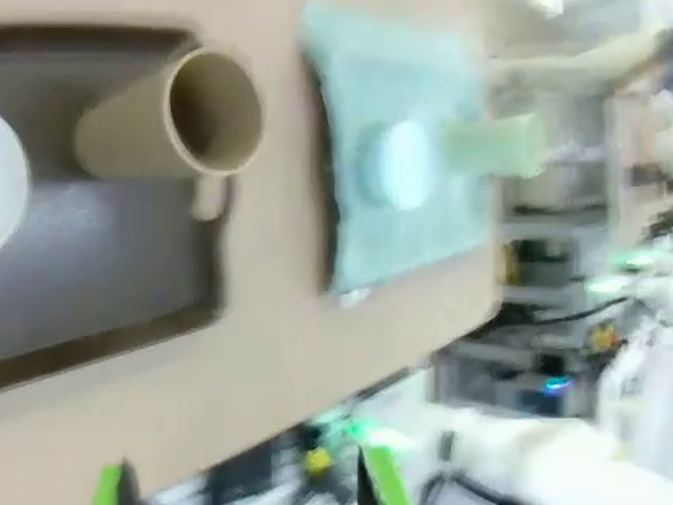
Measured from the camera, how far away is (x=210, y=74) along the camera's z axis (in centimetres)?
40.8

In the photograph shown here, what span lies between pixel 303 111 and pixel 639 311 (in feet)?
7.558

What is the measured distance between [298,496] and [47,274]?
0.637 m

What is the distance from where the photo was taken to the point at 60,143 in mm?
451

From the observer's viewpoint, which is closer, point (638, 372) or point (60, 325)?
point (60, 325)

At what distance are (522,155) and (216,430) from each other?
53.5 cm

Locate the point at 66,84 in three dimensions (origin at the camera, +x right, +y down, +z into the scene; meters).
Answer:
(-0.228, -0.148, 0.451)

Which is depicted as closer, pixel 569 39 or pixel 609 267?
pixel 609 267

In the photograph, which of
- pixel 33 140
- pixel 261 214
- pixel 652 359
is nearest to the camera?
pixel 33 140

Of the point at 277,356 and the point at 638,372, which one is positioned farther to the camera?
the point at 638,372

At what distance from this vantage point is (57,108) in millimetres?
446

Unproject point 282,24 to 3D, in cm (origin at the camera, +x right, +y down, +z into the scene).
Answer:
(-5.9, -26.6, 64.6)

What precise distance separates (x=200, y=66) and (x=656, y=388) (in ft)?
8.504

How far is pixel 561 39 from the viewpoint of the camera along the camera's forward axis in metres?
3.471

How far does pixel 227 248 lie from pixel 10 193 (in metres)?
0.257

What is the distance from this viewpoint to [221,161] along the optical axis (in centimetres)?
41.4

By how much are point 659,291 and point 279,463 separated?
2141mm

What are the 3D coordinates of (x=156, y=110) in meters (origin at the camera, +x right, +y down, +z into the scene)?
(-0.113, -0.092, 0.354)

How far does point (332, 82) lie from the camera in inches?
26.39

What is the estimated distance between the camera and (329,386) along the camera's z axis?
0.743 metres

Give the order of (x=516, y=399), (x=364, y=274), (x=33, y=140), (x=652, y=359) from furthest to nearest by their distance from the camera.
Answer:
(x=516, y=399) → (x=652, y=359) → (x=364, y=274) → (x=33, y=140)

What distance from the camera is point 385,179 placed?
0.715 m

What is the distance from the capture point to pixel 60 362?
44.1 centimetres
